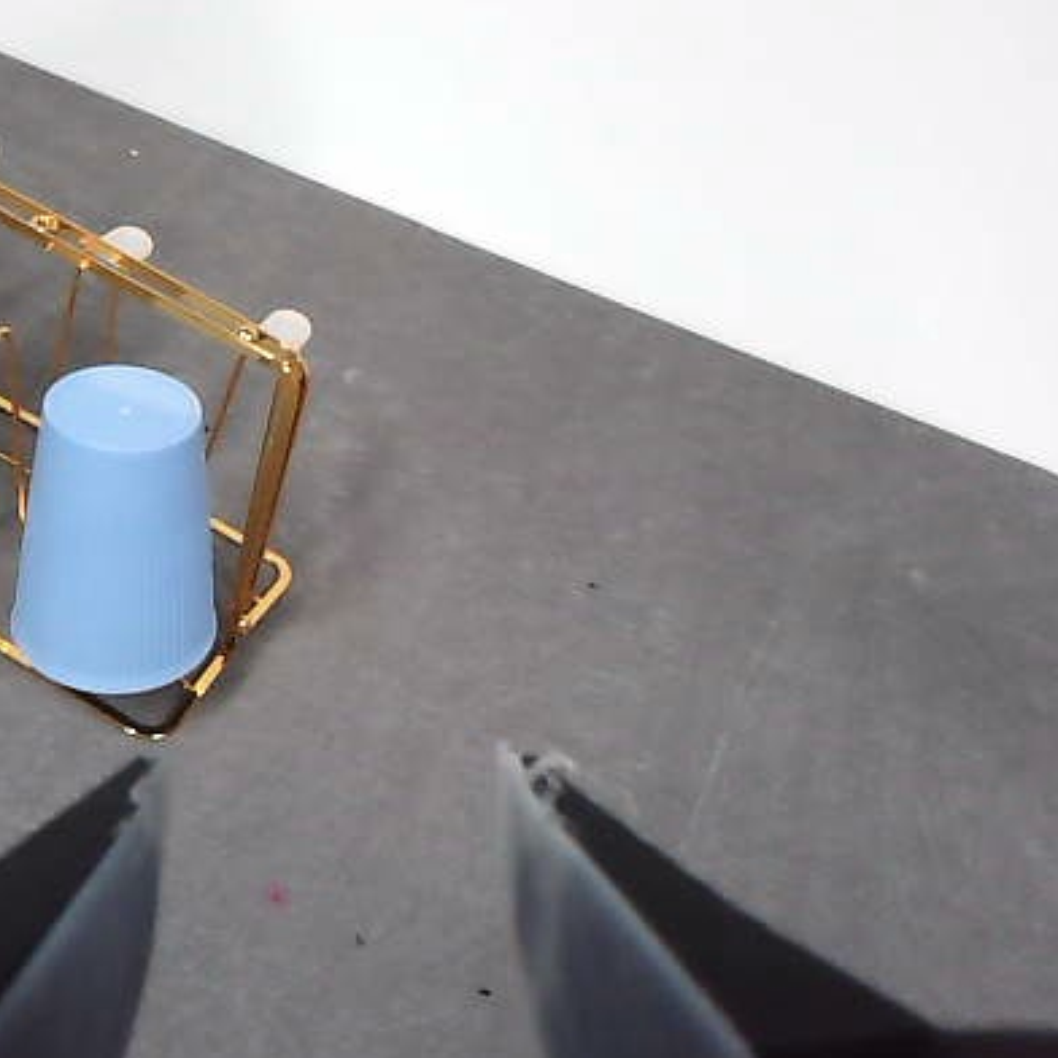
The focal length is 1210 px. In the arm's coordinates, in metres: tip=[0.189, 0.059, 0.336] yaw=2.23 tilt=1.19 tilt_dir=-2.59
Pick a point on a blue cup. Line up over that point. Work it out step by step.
Blue cup: at (114, 576)
Spot straight below the gripper: below the picture
Error right in the picture ≈ -0.029 m
Error up in the picture ≈ 0.234 m
Picture right, in the arm's axes = (cos(yaw), sin(yaw)) = (cos(2.23), sin(2.23)) = (-0.612, 0.790)
Picture up, in the arm's axes = (-sin(yaw), cos(yaw)) = (-0.790, -0.612)
Move = error right * picture right + error up * picture up = -0.029 * (-0.612, 0.790) + 0.234 * (-0.790, -0.612) = (-0.167, -0.166) m
New position = tip + move = (0.189, 0.059) + (-0.167, -0.166) = (0.022, -0.107) m
Distance to move = sqrt((-0.167)^2 + (-0.166)^2) = 0.235 m
Lined up before the move (within 0.02 m)? 0.235 >= 0.02, so no
